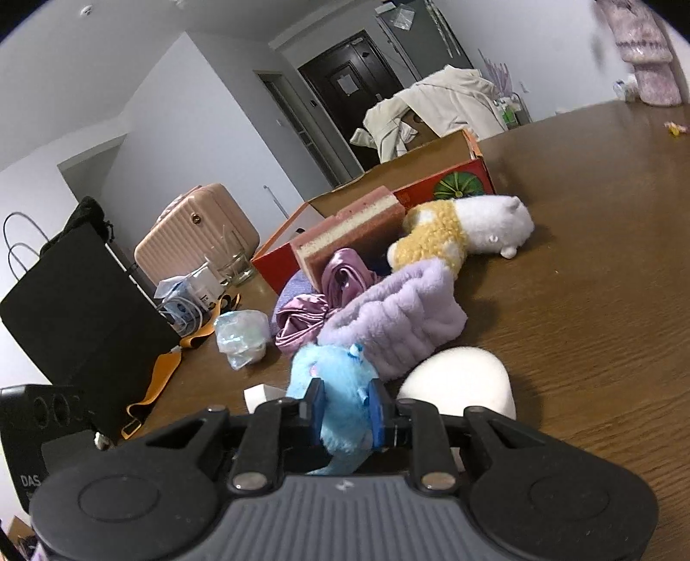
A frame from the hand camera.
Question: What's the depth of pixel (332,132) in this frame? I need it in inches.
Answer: 164 inches

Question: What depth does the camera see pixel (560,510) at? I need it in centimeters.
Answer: 4 centimeters

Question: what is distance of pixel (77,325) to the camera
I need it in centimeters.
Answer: 40 centimeters

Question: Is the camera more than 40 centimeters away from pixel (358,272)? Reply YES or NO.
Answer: NO

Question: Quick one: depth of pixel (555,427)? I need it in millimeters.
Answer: 127 millimeters

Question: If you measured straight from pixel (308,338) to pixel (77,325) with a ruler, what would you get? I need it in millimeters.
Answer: 439 millimeters

